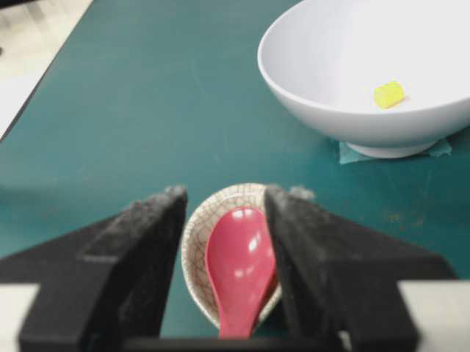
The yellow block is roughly eighteen millimetres across.
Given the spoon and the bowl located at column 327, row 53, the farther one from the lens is the bowl.
